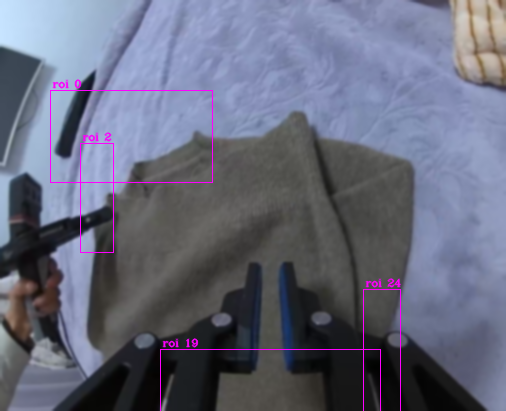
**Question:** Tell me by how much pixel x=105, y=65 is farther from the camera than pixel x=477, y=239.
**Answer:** 18.4 in.

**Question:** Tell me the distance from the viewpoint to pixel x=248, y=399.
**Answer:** 5.8 in.

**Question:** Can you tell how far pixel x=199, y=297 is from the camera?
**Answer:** 7.5 in.

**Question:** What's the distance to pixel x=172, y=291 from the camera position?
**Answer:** 8.1 in.

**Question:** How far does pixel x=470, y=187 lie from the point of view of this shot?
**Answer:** 4.1 in.

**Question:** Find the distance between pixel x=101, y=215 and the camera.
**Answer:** 12.2 in.

